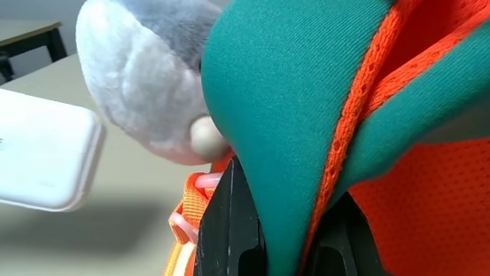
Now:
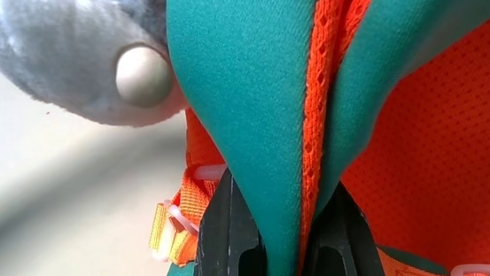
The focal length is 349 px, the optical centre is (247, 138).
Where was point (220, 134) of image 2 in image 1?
moved
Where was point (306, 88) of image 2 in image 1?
moved
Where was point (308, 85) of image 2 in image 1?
moved
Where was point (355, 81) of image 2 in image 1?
moved
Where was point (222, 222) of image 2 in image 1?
on the gripper
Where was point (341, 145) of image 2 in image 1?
moved
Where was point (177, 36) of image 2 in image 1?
moved
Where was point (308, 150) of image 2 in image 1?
moved
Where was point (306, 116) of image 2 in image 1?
moved
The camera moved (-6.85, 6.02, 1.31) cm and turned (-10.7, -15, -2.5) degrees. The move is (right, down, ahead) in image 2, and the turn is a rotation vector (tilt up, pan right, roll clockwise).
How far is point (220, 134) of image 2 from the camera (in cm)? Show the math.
Same point in image 1: it moved, so can't triangulate
Depth by eye ≈ 8.4 cm
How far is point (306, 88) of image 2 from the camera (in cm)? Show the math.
Same point in image 1: it moved, so can't triangulate
Depth by eye ≈ 7.0 cm
